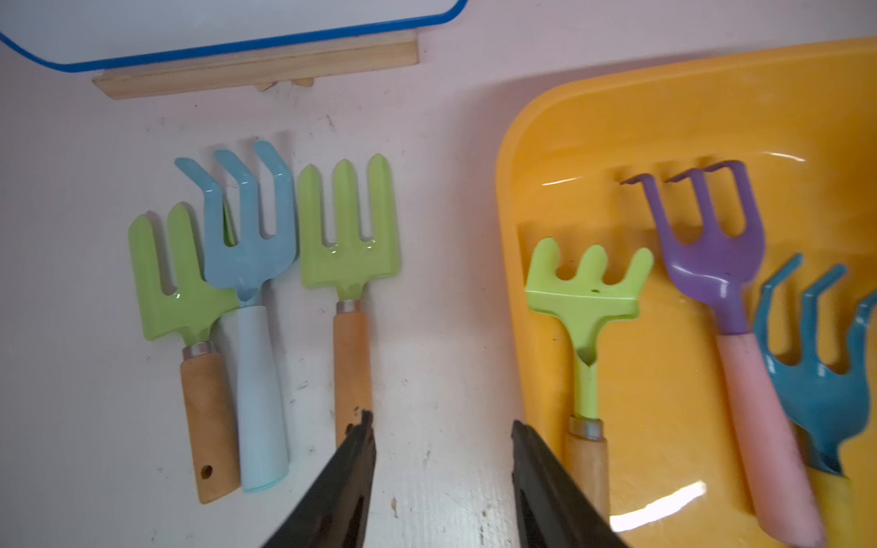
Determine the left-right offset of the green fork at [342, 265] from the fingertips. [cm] 6.8 centimetres to the left
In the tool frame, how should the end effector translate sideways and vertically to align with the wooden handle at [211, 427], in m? 0.137 metres to the left, 0.075 metres down
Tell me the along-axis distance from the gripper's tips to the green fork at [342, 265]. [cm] about 13.1 centimetres
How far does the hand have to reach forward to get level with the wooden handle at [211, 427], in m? about 0.062 metres
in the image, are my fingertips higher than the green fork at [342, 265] no
